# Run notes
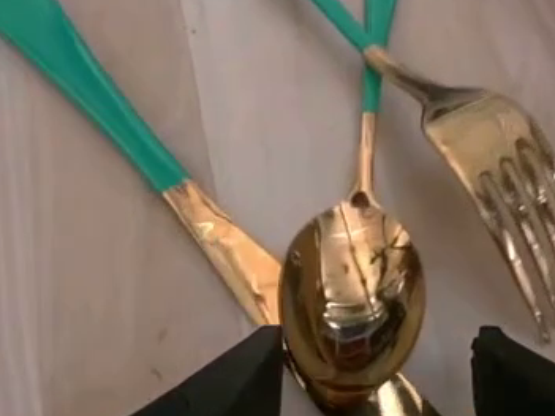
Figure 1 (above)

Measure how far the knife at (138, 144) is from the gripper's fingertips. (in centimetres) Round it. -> 9 cm.
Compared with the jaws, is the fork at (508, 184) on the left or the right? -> Right.
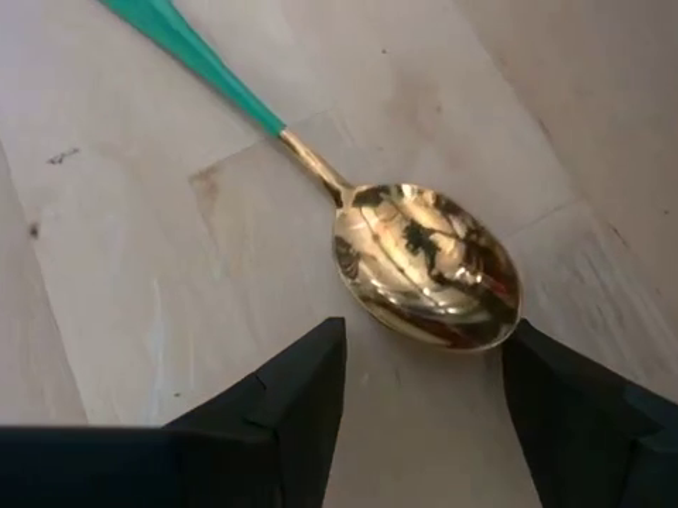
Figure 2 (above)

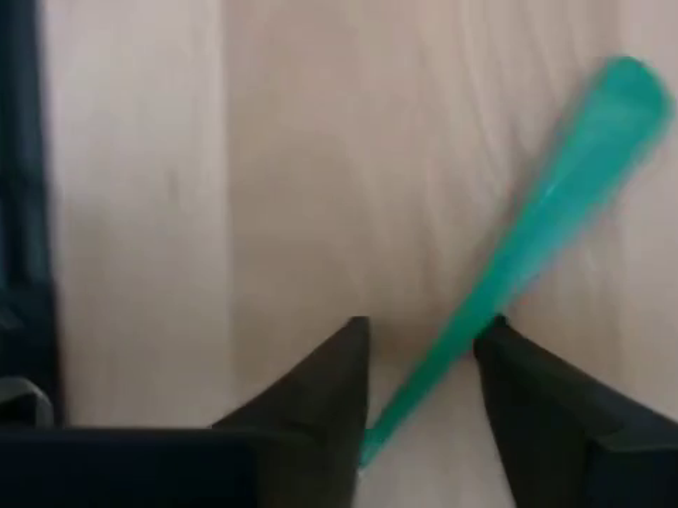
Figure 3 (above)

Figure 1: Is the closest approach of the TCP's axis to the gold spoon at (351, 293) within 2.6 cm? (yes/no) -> Yes.
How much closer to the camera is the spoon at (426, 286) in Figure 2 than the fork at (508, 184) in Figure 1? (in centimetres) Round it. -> 3 cm.
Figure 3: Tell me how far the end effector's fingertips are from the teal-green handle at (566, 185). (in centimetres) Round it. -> 5 cm.
